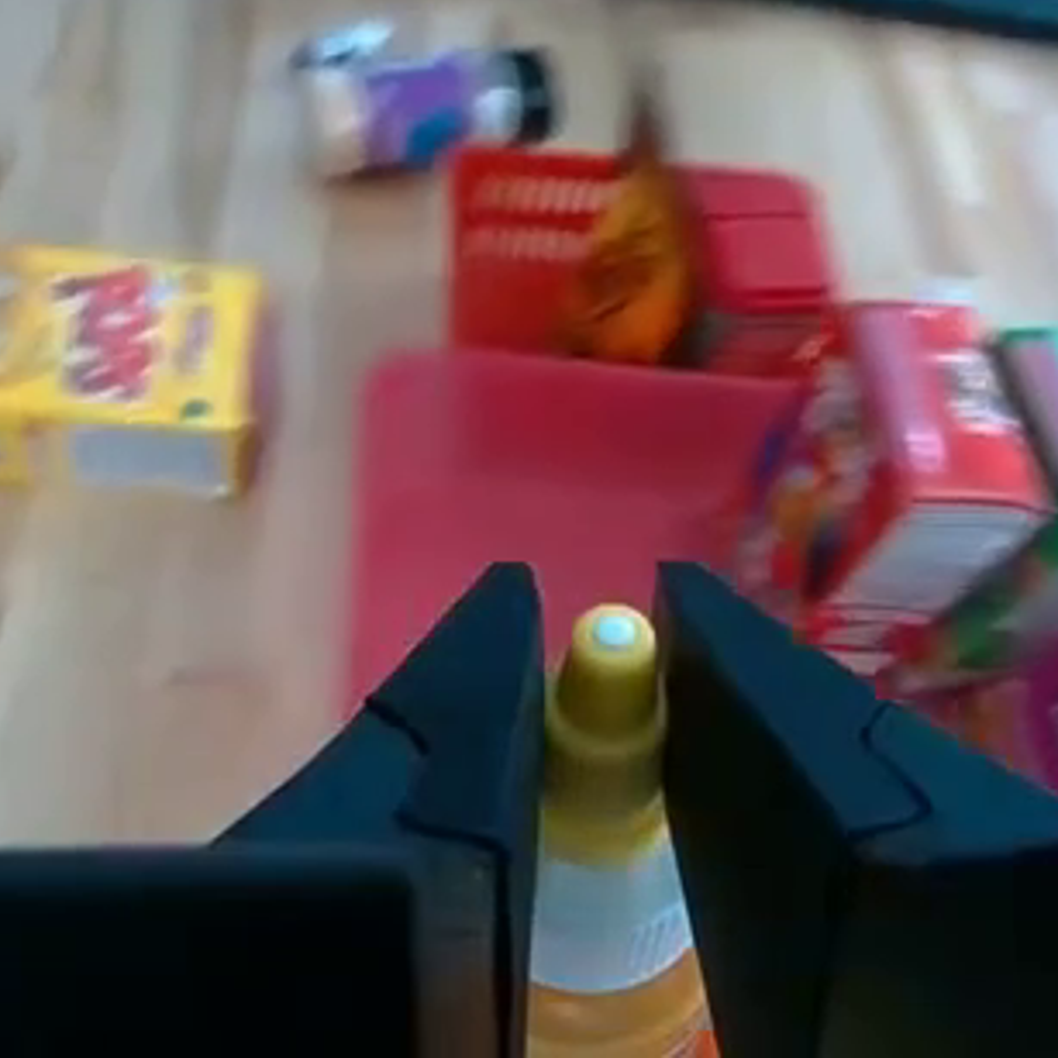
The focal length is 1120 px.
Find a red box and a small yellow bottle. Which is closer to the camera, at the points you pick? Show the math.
Red box: pixel (897, 494), depth ≈ 29.6 cm
Small yellow bottle: pixel (622, 1008), depth ≈ 11.0 cm
Depths: 11.0 < 29.6
Closer to the camera: small yellow bottle
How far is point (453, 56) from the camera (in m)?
0.490
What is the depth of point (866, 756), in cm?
6.7
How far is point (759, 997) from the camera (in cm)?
7.4
